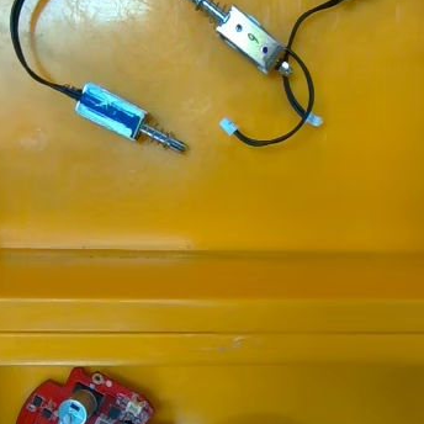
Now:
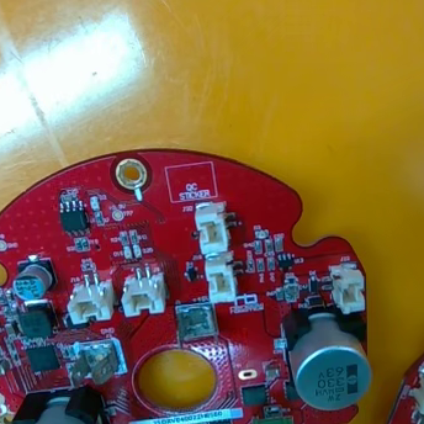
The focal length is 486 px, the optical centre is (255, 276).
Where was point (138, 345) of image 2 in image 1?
out of view
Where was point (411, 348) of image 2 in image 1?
out of view
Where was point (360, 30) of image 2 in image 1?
out of view
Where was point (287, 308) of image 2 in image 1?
out of view
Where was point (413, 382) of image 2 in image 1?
out of view
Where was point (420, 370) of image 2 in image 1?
out of view
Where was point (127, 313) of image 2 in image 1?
out of view
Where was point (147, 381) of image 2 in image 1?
out of view
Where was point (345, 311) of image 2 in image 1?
out of view
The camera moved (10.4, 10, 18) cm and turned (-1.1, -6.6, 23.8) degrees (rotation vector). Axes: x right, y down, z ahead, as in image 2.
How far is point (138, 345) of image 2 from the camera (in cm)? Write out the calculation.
Same point in image 1: out of view, so can't triangulate
Depth ≈ 11.1 cm
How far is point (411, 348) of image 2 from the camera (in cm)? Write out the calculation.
Same point in image 1: out of view, so can't triangulate
Depth ≈ 12.5 cm
